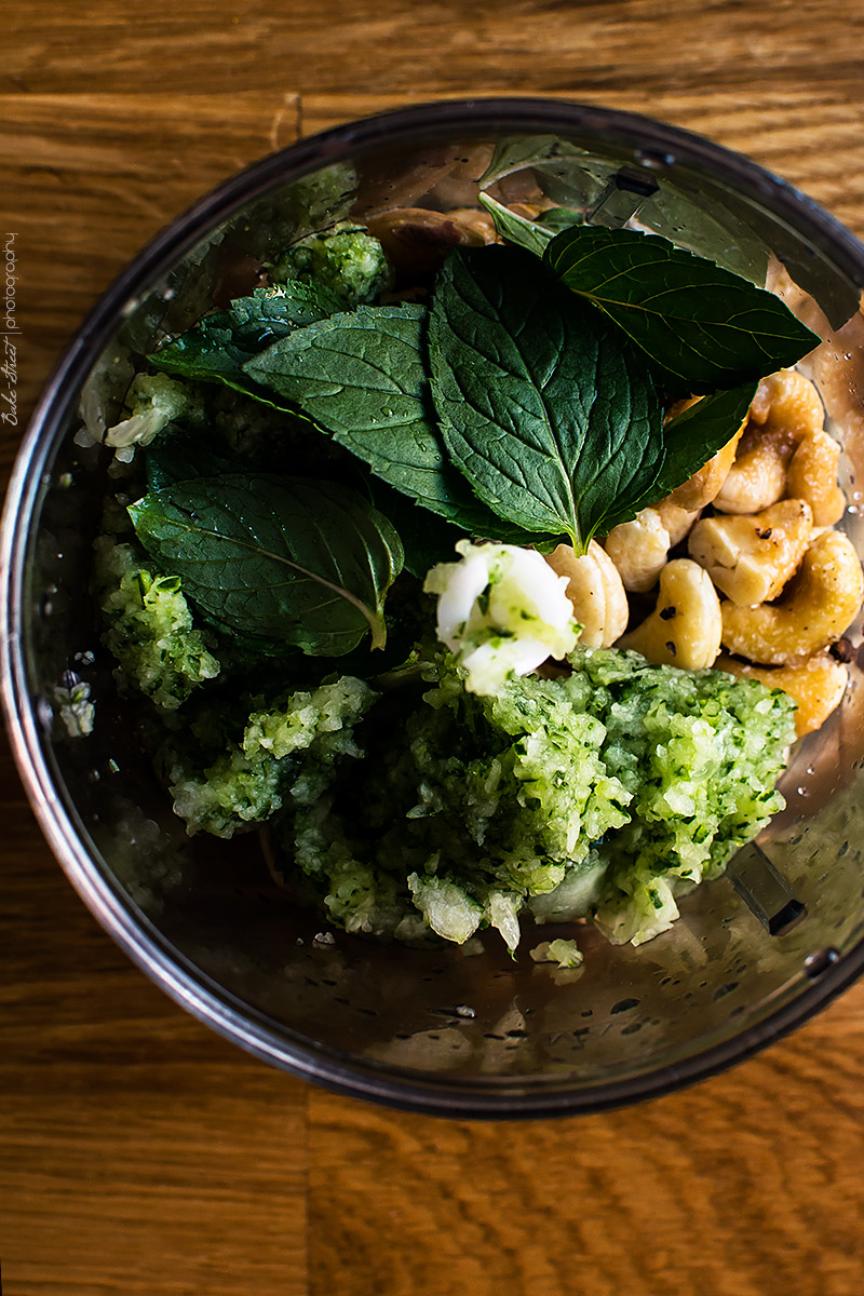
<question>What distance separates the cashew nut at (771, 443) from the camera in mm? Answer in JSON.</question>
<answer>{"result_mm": 253}</answer>
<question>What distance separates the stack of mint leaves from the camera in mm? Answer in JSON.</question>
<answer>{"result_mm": 218}</answer>
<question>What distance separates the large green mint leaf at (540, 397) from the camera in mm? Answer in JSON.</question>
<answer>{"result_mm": 221}</answer>
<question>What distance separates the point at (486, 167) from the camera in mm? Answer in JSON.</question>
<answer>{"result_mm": 231}</answer>
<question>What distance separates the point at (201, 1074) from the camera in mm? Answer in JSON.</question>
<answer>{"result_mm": 268}</answer>
